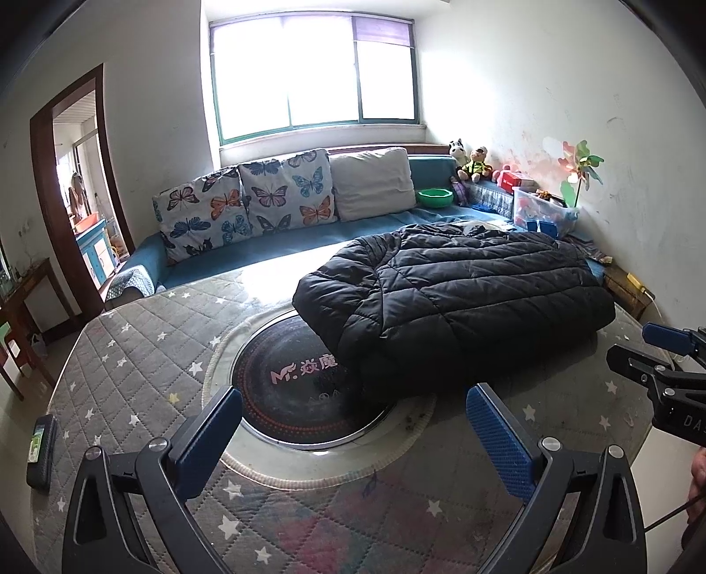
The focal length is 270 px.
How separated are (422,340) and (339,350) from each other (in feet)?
0.245

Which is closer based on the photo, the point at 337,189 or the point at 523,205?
the point at 523,205

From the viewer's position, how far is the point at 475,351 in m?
0.233

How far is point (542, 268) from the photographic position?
0.961ft

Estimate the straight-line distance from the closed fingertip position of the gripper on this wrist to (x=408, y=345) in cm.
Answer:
10.6

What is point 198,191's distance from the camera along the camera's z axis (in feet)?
4.422

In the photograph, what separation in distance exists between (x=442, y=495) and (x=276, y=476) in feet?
0.499

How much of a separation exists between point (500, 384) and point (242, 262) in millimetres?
1271

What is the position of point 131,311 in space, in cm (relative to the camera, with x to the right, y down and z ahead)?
(-54.3, 2.1, 49.9)

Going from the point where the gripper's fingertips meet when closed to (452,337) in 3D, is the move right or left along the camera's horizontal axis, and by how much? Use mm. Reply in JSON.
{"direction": "right", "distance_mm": 89}

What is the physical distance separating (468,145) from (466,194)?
49.2cm

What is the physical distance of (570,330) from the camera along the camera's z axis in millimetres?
254

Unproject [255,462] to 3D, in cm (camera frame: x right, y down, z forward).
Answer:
(-9.5, 15.5, 21.9)

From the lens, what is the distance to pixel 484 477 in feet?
0.626

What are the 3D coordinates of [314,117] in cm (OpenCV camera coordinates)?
(-34.9, -170.7, 205.2)

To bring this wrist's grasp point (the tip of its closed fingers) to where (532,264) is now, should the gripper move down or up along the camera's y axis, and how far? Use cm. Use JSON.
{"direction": "up", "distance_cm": 8.6}

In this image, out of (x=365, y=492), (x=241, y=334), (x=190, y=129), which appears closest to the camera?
(x=365, y=492)

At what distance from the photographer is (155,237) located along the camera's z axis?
131.4 centimetres

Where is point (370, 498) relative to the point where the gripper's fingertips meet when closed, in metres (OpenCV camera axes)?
(0.015, 0.134, 0.059)

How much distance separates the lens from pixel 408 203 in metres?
1.754

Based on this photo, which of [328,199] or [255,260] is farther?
[328,199]

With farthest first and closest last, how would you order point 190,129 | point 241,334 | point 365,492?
point 190,129
point 241,334
point 365,492

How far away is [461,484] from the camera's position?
7.46 inches

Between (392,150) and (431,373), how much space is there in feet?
5.982

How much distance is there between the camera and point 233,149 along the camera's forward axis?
183.6 cm

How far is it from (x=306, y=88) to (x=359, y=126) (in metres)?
0.630

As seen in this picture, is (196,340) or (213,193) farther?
(213,193)
